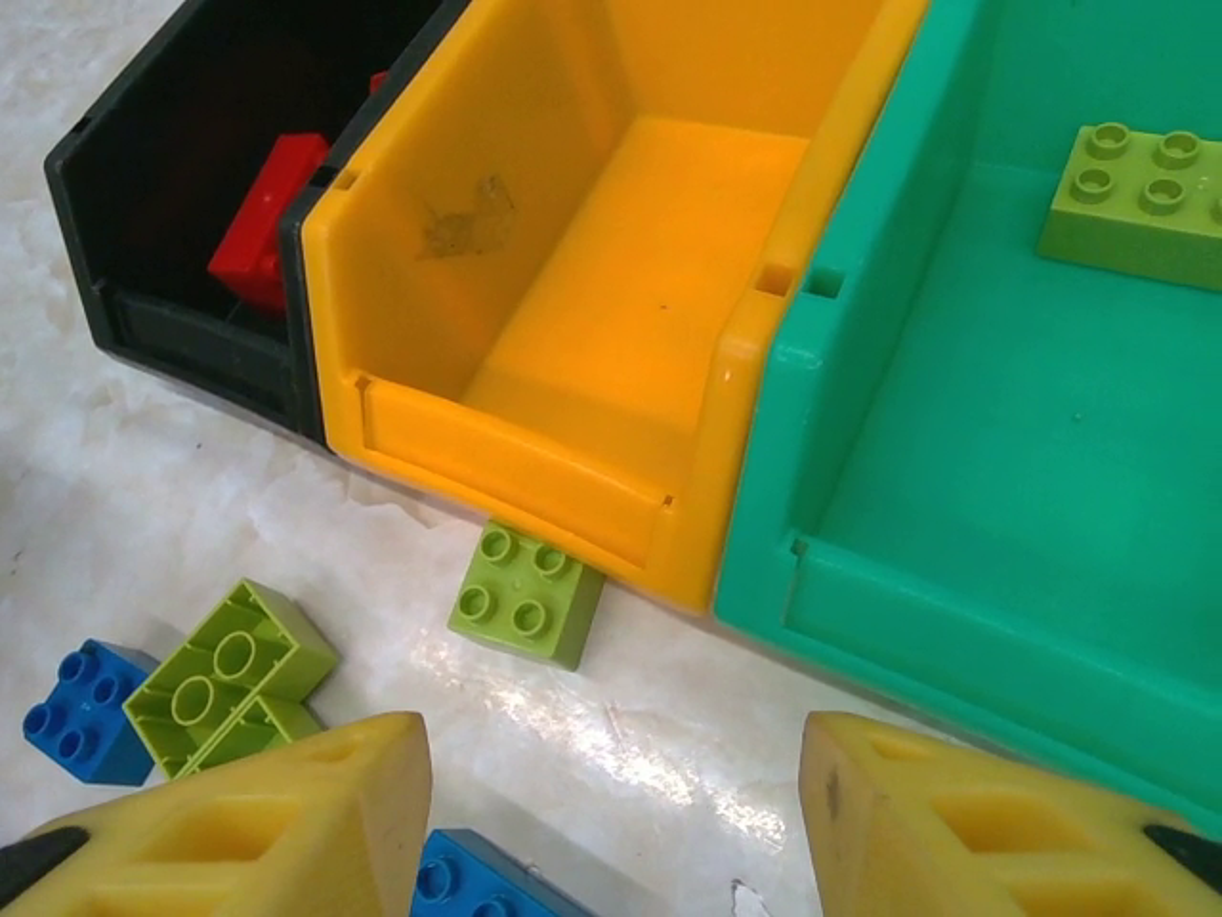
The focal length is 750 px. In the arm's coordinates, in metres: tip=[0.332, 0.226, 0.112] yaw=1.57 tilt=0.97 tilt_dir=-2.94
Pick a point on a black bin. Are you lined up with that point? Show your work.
Black bin: pixel (189, 329)
Spot straight below the gripper: (730, 803)
Offset right in the image ≈ -0.155 m
Offset up in the image ≈ 0.139 m
Image right, in the arm's axes = (cos(yaw), sin(yaw)) = (cos(1.57), sin(1.57)) = (0.001, 1.000)
Image up, in the arm's axes = (-sin(yaw), cos(yaw)) = (-1.000, 0.001)
Move = offset right × image right + offset up × image up = -0.155 × (0.001, 1.000) + 0.139 × (-1.000, 0.001) = (-0.139, -0.155) m
Goal = tip + move = (0.332, 0.226) + (-0.139, -0.155) = (0.193, 0.071) m
Distance to move = √((-0.139)² + (-0.155)²) = 0.208 m
Lined up (within 0.02 m)? 0.208 ≥ 0.02, so no
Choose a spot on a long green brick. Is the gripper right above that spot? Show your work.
Long green brick: pixel (1137, 190)
Spot straight below the gripper: (730, 803)
Offset right in the image ≈ 0.122 m
Offset up in the image ≈ 0.142 m
Image right, in the arm's axes = (cos(yaw), sin(yaw)) = (cos(1.57), sin(1.57)) = (0.001, 1.000)
Image up, in the arm's axes = (-sin(yaw), cos(yaw)) = (-1.000, 0.001)
Move = offset right × image right + offset up × image up = 0.122 × (0.001, 1.000) + 0.142 × (-1.000, 0.001) = (-0.142, 0.122) m
Goal = tip + move = (0.332, 0.226) + (-0.142, 0.122) = (0.190, 0.348) m
Distance to move = √((-0.142)² + 0.122²) = 0.187 m
Lined up (within 0.02 m)? 0.187 ≥ 0.02, so no
